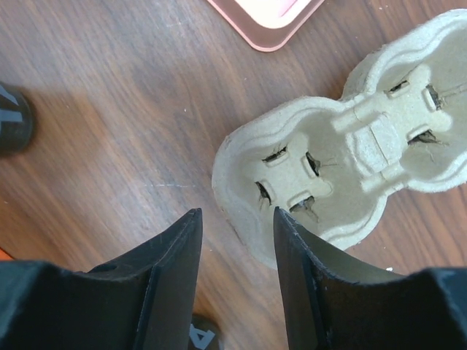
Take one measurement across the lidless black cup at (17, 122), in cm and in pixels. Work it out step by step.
Physical span ≈ 4.9 cm
Endpoints: (17, 90), (17, 152)
Span in the image = 152 − 90 = 62 px
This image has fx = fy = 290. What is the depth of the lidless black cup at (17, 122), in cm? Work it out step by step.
Depth = focal length × physical span ÷ span in the image = 290 × 4.9 ÷ 62 = 22.9 cm
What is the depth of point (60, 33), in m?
0.235
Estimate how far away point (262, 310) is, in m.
0.277
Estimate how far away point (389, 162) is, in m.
0.185
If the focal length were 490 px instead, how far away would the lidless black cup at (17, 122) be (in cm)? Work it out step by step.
Depth = focal length × physical span ÷ span in the image = 490 × 4.9 ÷ 62 = 38.7 cm
